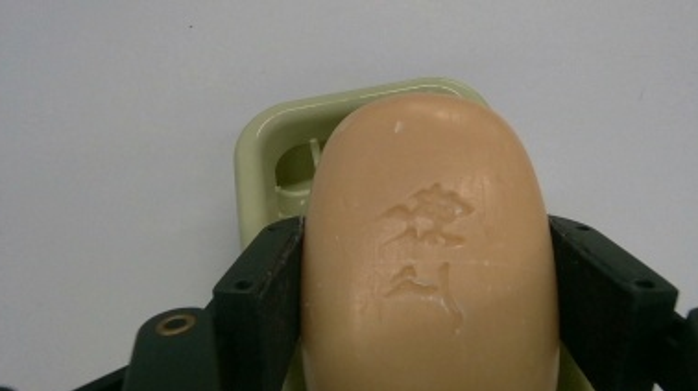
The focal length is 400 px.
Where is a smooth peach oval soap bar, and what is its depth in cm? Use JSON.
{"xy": [429, 318], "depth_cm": 7.2}
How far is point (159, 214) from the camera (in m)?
0.151
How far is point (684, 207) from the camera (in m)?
0.153
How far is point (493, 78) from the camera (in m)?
0.182
